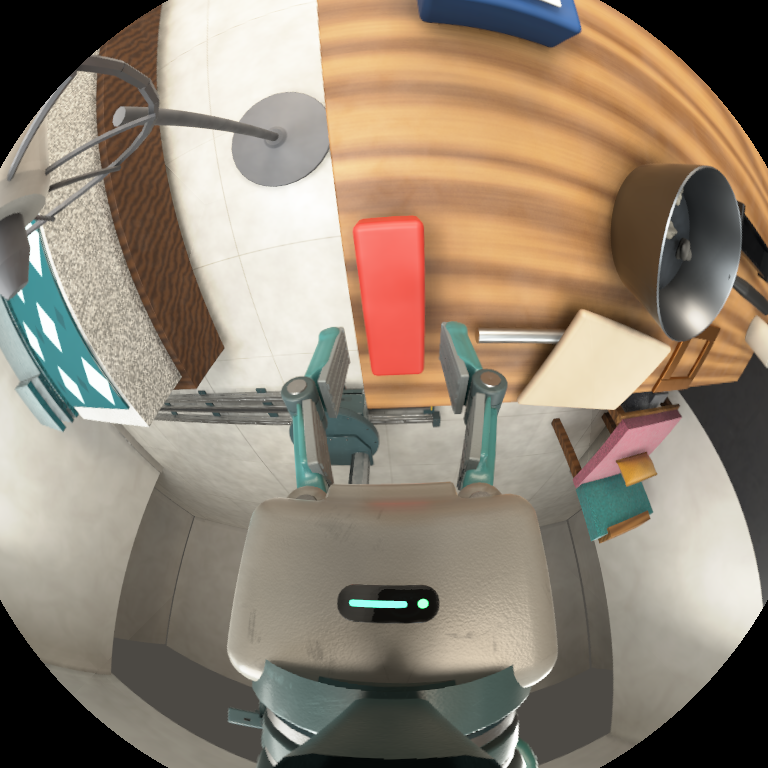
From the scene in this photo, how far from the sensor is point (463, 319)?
0.243 meters

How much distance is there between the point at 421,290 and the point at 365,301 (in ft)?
0.143

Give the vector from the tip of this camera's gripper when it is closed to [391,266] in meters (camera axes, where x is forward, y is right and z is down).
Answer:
(0.041, 0.000, -0.069)

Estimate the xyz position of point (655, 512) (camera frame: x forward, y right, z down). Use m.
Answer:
(0.911, 1.749, 0.828)

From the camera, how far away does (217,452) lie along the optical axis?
1856 mm

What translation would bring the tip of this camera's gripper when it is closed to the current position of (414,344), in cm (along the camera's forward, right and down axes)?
(8.7, 2.1, -1.9)

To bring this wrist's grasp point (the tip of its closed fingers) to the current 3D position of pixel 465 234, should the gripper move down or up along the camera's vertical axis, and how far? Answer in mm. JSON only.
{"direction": "up", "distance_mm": 108}

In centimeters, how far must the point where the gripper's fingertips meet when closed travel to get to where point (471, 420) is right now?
6.0

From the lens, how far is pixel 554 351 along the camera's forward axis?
23.7 centimetres

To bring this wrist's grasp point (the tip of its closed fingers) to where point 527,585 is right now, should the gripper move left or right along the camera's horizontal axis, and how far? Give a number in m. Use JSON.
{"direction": "right", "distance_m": 0.023}

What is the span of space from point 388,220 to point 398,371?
5.21 inches

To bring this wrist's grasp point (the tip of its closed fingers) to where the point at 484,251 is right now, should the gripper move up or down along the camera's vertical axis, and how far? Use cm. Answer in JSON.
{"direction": "up", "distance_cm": 9.8}

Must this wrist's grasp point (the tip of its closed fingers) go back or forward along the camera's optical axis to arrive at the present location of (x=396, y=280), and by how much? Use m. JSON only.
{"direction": "forward", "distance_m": 0.049}

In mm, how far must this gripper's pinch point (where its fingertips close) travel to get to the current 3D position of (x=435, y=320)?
127

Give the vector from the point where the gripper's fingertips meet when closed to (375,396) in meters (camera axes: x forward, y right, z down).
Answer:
(0.182, -0.015, 0.029)

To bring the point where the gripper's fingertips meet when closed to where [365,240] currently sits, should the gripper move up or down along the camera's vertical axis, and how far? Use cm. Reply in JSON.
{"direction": "up", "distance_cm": 8.4}

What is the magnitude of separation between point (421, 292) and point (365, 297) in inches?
1.68

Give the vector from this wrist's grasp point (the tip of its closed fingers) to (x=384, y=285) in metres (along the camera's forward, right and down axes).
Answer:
(0.052, -0.005, -0.058)

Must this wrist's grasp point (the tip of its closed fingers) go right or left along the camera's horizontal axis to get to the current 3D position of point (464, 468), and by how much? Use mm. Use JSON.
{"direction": "right", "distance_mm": 21}

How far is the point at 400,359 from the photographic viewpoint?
9.23 inches
